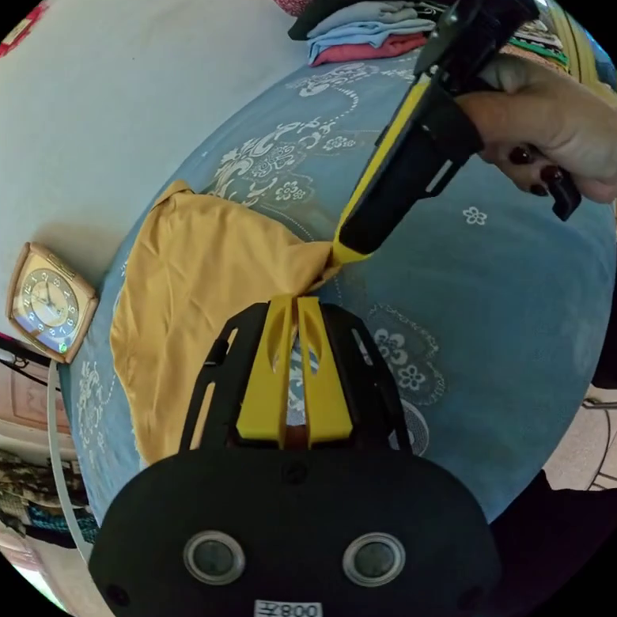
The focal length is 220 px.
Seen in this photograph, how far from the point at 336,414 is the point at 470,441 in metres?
0.168

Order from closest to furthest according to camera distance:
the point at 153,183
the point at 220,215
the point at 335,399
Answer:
the point at 335,399, the point at 220,215, the point at 153,183

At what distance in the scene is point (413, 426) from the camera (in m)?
0.165

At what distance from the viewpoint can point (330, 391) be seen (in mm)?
74

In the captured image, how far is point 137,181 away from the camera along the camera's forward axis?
0.592m

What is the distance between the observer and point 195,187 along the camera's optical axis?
49.7 centimetres

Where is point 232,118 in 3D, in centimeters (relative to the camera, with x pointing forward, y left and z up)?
(62.4, 27.5, 72.2)

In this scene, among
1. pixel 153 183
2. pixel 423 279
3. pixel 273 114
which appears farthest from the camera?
pixel 153 183

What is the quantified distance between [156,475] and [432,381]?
201 millimetres

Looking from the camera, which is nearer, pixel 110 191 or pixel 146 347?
pixel 146 347

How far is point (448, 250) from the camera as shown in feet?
0.660

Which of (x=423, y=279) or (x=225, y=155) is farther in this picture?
(x=225, y=155)

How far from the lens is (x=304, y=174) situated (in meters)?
0.334

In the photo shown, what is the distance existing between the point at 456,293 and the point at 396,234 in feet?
0.303

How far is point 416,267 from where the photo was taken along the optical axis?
0.212m

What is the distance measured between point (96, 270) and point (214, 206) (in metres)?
0.785

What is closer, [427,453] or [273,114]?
[427,453]

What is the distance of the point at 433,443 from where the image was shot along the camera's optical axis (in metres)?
0.153

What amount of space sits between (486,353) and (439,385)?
5.2cm

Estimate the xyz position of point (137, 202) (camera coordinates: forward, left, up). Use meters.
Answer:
(0.635, 0.653, 0.410)

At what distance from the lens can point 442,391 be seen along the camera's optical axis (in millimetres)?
166

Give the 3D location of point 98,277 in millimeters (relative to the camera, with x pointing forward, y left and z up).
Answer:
(663, 875, 129)

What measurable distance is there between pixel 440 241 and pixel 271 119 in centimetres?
59.3
